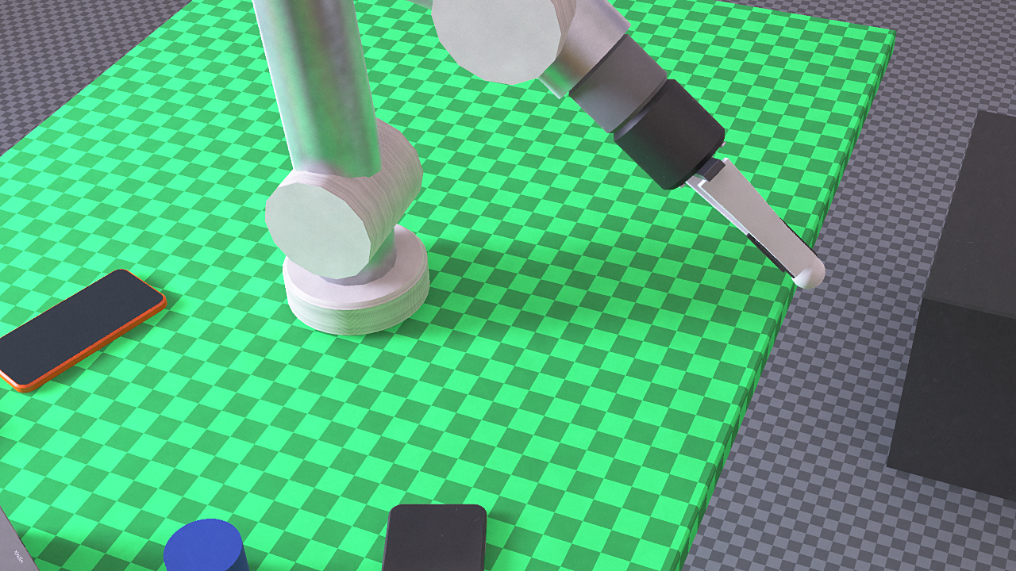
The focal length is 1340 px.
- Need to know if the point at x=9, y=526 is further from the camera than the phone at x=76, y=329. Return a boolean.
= False
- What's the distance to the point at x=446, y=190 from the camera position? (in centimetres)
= 123.6
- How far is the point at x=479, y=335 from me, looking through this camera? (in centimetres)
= 108.2
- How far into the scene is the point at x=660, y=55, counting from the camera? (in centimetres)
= 140.5
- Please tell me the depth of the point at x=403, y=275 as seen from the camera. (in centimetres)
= 108.9
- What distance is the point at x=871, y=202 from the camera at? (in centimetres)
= 262.3
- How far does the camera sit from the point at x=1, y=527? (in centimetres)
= 85.1
